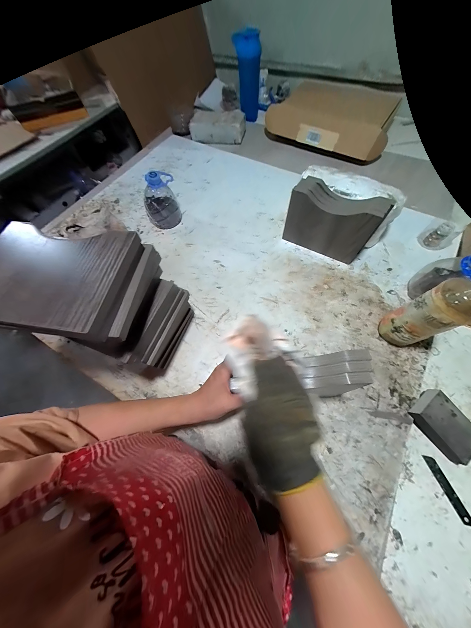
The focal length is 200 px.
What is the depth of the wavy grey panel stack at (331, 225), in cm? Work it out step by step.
Edges: (292, 190), (385, 218)
True size ≈ 23.9 cm
Size in the image = sqrt((385 - 292)^2 + (218 - 190)^2) = 97 px
Distance = focal length * true size / size in the image = 200 * 23.9 / 97 = 49.3 cm
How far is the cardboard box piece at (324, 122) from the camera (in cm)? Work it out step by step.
Edges: (266, 111), (387, 143)
True size ≈ 41.4 cm
Size in the image = sqrt((387 - 266)^2 + (143 - 111)^2) = 125 px
Distance = focal length * true size / size in the image = 200 * 41.4 / 125 = 66.2 cm
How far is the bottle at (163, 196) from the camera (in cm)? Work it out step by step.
Edges: (153, 170), (168, 229)
True size ≈ 17.2 cm
Size in the image = sqrt((168 - 153)^2 + (229 - 170)^2) = 61 px
Distance = focal length * true size / size in the image = 200 * 17.2 / 61 = 56.4 cm
